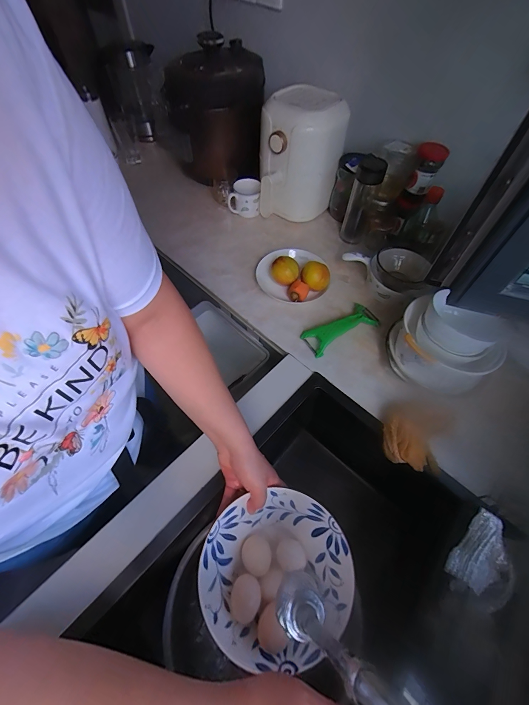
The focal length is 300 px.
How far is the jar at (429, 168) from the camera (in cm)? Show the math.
Opposite edges: (438, 143), (408, 193)
Real size ≈ 13.9 cm
Size in the image = sqrt((438 - 408)^2 + (193 - 143)^2) = 58 px
Distance = focal length * real size / size in the image = 300 * 13.9 / 58 = 71.9 cm
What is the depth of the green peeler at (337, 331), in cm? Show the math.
Opposite edges: (312, 349), (373, 315)
Real size ≈ 15.5 cm
Size in the image = sqrt((373 - 312)^2 + (349 - 315)^2) = 70 px
Distance = focal length * real size / size in the image = 300 * 15.5 / 70 = 66.4 cm
